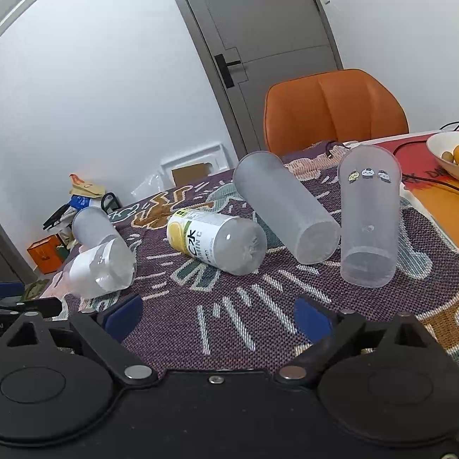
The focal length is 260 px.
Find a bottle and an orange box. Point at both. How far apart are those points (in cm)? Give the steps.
Bottle: pixel (233, 244), depth ≈ 26.9 cm
Orange box: pixel (45, 252), depth ≈ 213.3 cm
Offset across the image ≈ 165.7 cm
Depth offset = 213.3 − 26.9 = 186.4 cm
Total distance = √(offset across the image² + depth offset²) = √(165.7² + 186.4²) = 249.4 cm
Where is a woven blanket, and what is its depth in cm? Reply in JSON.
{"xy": [205, 317], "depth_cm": 26.3}
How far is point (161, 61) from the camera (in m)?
1.419
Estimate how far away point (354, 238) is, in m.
0.207
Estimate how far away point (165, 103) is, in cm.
158.0
